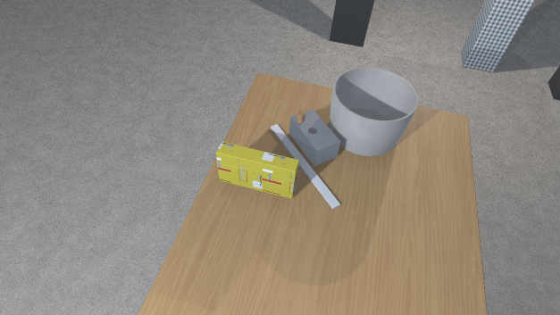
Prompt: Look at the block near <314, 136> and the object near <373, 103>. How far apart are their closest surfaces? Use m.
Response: 0.018

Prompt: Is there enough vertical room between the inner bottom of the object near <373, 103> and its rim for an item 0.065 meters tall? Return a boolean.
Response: True

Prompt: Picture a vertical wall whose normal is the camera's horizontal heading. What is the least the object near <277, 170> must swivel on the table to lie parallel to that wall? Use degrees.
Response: 15

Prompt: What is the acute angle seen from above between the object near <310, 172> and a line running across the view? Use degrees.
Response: 60

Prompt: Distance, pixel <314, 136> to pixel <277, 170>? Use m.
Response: 0.146

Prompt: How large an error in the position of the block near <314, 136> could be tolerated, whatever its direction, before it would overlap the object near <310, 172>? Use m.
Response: 0.010

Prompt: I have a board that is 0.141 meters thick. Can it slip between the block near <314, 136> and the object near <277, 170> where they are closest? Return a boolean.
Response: False

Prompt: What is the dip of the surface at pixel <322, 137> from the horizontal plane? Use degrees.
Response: 0

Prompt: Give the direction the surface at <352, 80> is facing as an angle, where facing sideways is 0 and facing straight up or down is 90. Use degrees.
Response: 3

